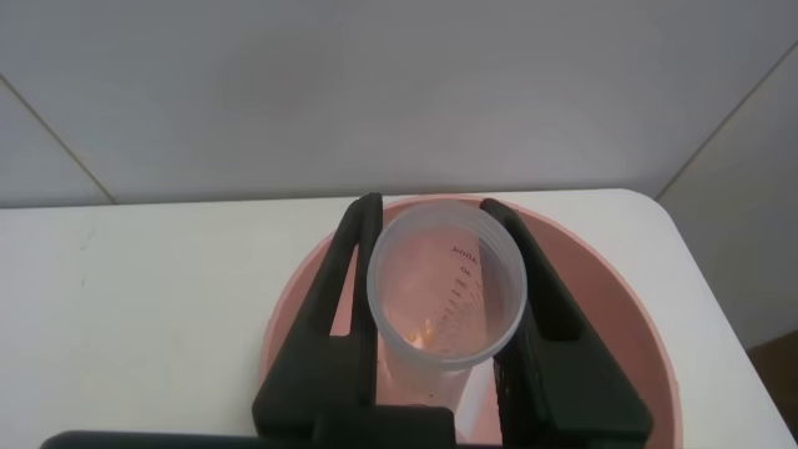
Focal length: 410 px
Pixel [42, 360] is 0 millimeters above the work surface.
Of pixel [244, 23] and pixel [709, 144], pixel [709, 144] is lower.
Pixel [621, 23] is 121 millimeters above the work surface.
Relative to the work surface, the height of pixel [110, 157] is 41 millimeters.
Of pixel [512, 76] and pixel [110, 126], pixel [110, 126] is lower.
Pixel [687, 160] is 27 millimeters above the work surface.
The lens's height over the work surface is 221 millimeters.
